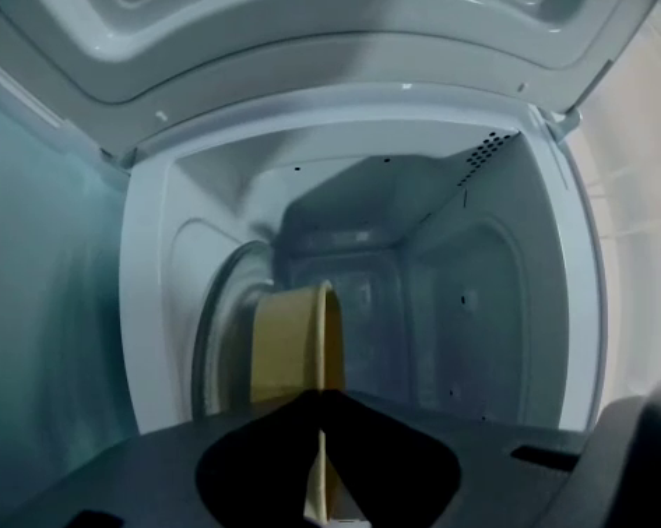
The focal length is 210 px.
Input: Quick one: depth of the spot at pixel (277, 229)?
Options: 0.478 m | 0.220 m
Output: 0.220 m
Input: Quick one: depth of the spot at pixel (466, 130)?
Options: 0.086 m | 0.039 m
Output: 0.086 m
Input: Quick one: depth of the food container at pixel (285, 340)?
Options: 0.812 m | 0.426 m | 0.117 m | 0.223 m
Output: 0.117 m
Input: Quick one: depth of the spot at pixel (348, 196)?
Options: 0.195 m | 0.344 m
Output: 0.195 m
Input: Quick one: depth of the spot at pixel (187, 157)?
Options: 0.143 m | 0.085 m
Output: 0.085 m
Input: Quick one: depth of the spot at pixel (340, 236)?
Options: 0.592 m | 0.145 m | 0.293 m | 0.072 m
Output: 0.293 m
